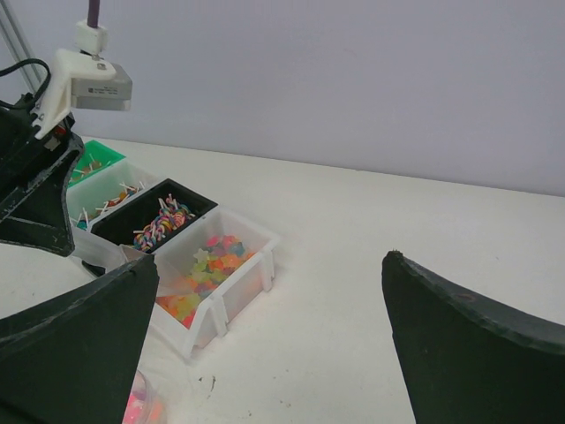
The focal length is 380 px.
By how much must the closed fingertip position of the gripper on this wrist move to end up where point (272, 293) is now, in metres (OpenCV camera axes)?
(-0.009, 0.094, 0.377)

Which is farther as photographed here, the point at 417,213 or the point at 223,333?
the point at 417,213

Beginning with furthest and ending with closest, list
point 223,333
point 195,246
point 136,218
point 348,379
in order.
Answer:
point 136,218
point 195,246
point 223,333
point 348,379

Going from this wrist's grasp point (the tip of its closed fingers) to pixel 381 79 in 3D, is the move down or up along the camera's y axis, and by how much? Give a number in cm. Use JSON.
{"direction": "up", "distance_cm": 22.8}

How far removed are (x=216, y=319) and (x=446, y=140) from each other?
46.8 cm

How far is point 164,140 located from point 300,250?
1.477 ft

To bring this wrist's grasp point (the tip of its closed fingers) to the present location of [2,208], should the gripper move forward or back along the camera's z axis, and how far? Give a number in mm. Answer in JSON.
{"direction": "forward", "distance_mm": 120}

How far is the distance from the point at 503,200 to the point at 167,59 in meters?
0.648

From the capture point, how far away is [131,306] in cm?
11.9

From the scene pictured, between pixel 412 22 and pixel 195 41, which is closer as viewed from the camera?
pixel 412 22

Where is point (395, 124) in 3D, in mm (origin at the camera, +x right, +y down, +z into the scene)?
(190, -148, 650)

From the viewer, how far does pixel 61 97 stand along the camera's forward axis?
0.251 meters

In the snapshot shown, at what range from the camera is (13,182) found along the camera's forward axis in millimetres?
267

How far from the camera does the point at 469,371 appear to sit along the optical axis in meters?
0.084

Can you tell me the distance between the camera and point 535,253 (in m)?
0.557

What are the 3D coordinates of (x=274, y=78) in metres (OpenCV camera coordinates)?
(-0.013, -0.233, 0.664)

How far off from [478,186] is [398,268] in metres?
0.632

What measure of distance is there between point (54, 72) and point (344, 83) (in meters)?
0.468

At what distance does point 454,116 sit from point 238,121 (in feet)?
1.264

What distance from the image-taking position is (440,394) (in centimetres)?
9.8

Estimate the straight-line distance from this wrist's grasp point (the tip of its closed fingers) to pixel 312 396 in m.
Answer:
0.327

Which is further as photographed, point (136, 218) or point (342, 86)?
point (342, 86)

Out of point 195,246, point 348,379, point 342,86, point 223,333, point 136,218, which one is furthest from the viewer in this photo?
point 342,86

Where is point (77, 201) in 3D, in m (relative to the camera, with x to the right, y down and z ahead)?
(-0.344, -0.017, 0.626)

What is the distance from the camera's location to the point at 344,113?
66.6cm

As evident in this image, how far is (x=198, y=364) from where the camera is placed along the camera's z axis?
0.453m

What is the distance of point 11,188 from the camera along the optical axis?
0.267 metres
